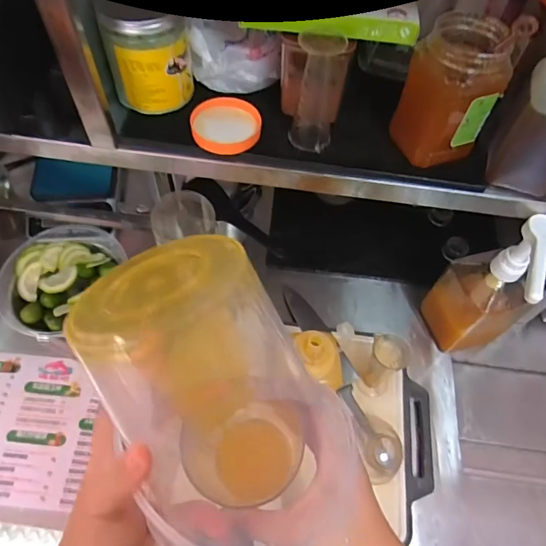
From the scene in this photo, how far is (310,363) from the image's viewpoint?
54.6 cm

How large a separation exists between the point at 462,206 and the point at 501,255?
4.07 inches

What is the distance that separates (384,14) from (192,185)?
37.7 centimetres

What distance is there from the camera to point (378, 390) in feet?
2.268

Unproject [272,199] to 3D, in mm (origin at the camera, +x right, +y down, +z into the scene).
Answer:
(-2, -146, 893)

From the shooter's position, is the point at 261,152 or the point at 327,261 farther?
the point at 327,261

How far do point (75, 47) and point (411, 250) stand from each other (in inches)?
26.34

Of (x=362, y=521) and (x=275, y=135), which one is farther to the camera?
(x=275, y=135)

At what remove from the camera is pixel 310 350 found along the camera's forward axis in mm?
537

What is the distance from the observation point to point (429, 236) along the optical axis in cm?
88.5

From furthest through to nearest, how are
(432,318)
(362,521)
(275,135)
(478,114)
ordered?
(432,318), (275,135), (478,114), (362,521)

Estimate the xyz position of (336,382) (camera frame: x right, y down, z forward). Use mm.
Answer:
(80, 140, 568)

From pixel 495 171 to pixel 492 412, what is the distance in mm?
506

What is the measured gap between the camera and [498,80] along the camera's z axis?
45.4 centimetres

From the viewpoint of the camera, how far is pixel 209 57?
53.5 cm

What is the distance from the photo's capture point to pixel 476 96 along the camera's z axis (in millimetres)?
462

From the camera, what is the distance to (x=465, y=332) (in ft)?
2.211

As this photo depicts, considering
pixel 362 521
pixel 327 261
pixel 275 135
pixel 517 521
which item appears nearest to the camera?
pixel 362 521

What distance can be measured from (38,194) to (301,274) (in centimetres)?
50.2

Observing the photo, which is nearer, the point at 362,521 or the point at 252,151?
the point at 362,521

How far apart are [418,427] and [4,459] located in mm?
597

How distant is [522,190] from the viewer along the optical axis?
1.742 feet

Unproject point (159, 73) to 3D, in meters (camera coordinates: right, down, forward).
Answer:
(-0.130, -0.230, 0.514)
